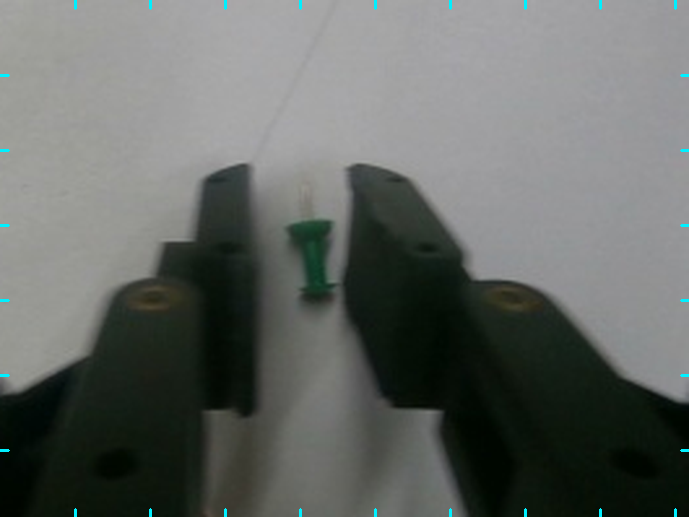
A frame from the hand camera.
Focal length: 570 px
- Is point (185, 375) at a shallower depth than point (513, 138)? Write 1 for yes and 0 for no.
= 1
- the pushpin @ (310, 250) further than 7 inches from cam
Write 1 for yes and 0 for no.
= 0
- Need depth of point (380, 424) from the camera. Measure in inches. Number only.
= 4.2
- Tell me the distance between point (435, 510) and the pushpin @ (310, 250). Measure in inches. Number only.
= 2.1
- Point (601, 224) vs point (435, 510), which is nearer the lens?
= point (435, 510)
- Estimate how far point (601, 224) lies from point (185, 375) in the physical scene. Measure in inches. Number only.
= 3.8
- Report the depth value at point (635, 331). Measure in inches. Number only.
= 4.8
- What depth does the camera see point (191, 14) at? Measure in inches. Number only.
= 4.7
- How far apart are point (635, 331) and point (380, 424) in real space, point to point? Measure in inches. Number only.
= 2.2
